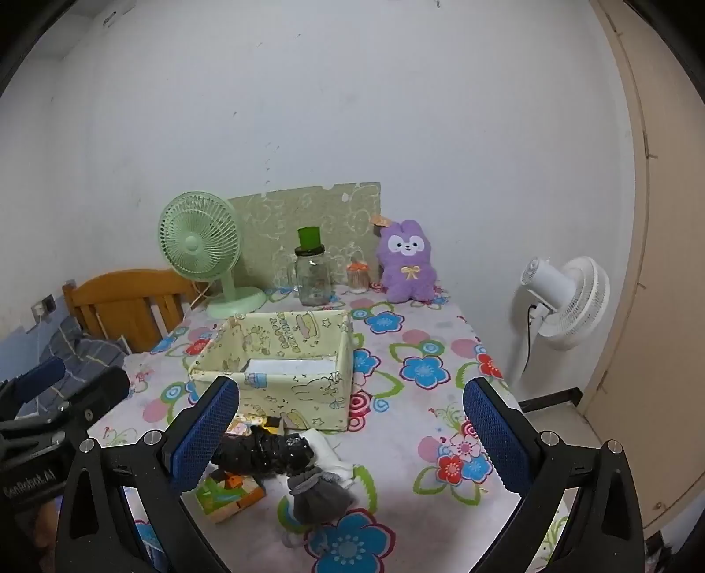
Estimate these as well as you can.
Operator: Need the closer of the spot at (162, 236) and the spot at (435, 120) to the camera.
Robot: the spot at (162, 236)
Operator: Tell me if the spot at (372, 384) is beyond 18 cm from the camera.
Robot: yes
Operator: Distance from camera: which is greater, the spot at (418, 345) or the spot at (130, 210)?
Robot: the spot at (130, 210)
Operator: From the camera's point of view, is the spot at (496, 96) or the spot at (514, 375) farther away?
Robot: the spot at (514, 375)
